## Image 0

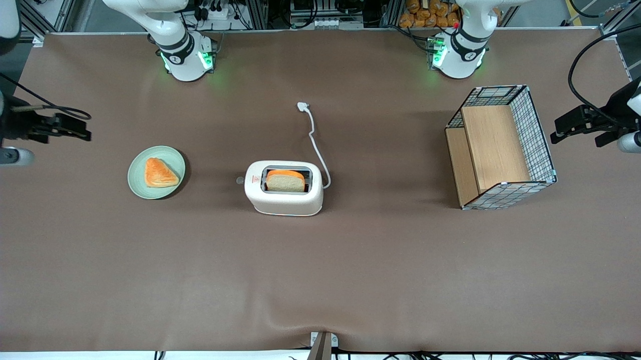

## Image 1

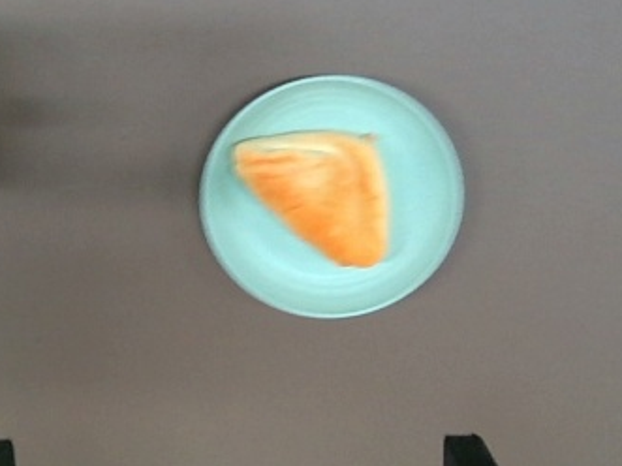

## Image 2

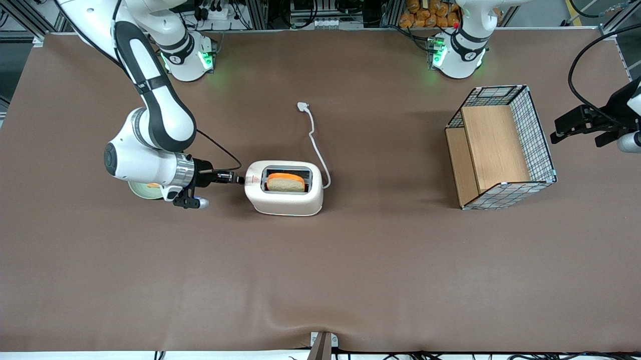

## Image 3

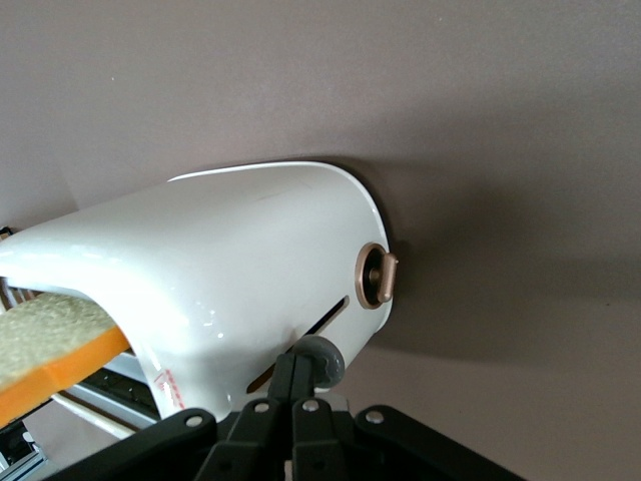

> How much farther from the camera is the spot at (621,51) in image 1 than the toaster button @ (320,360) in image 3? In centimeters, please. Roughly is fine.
39 centimetres.
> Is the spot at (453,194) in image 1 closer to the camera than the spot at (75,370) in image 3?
No.
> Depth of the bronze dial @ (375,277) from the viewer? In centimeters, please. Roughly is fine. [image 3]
23 centimetres.
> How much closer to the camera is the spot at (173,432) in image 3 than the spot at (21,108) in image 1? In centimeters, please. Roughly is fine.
46 centimetres.
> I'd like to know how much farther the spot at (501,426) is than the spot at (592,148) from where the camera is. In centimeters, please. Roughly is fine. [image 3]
8 centimetres.
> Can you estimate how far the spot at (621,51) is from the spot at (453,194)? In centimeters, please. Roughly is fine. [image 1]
16 centimetres.
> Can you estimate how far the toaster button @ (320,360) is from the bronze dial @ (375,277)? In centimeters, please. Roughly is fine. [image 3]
8 centimetres.
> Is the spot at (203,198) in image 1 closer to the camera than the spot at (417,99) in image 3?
No.
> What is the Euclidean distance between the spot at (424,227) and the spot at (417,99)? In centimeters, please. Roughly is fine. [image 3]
8 centimetres.
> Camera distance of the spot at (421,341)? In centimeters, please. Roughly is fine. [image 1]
63 centimetres.
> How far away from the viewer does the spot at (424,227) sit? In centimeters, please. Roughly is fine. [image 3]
25 centimetres.
